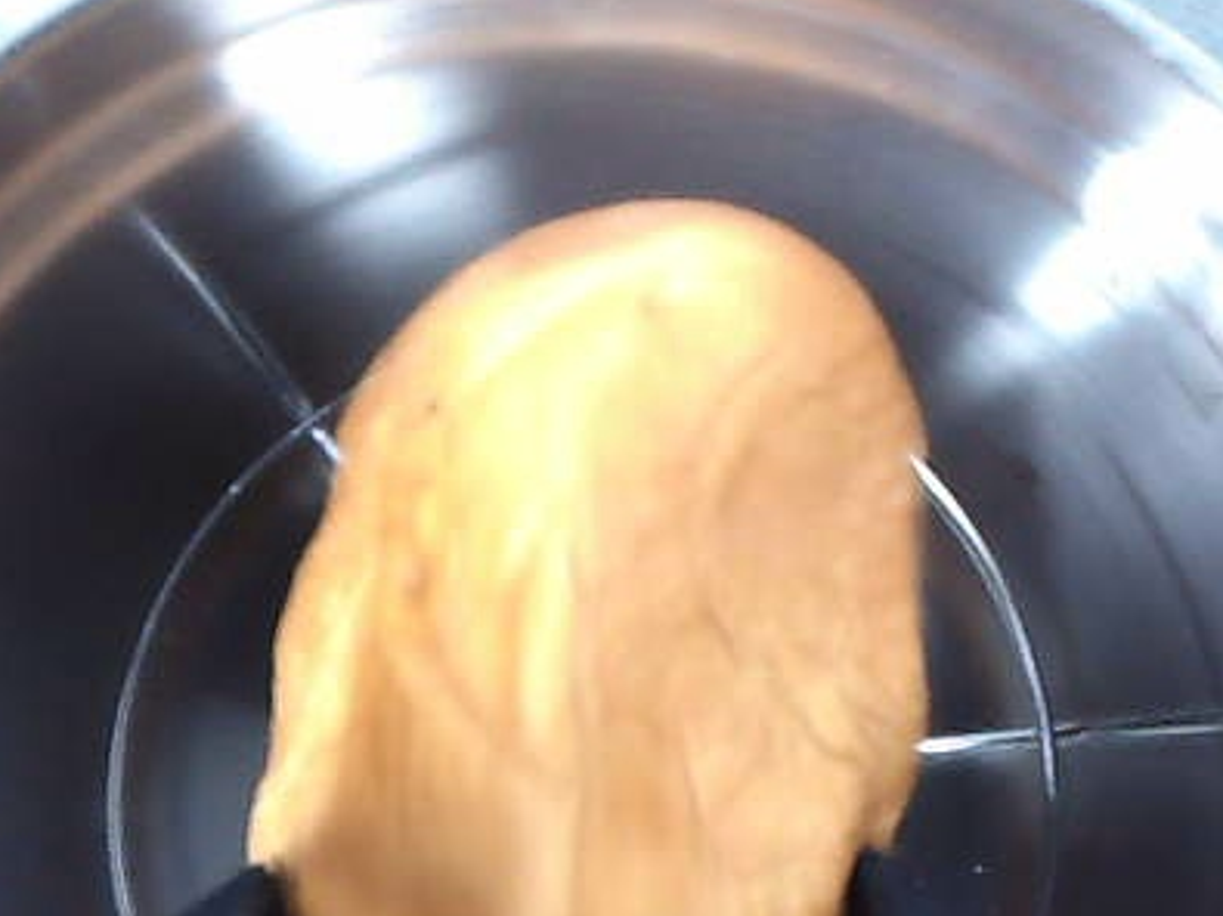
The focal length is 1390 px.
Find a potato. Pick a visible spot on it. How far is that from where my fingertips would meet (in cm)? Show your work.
Where the fingertips would meet: at (571, 909), depth ~ 12.3 cm
Potato: at (599, 719), depth ~ 10.2 cm
Forward = object depth - fingertip depth = 10.2 - 12.3 = -2.1 cm
Right of the fingertips ~ 0.2 cm
Down from the fingertips ~ -1.9 cm
Distance = sqrt(forward**2 + right**2 + down**2) = sqrt((-2.1)**2 + 0.2**2 + (-1.9)**2) = 2.8 cm
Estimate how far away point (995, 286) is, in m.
0.140
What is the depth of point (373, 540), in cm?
10.9
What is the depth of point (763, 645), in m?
0.111
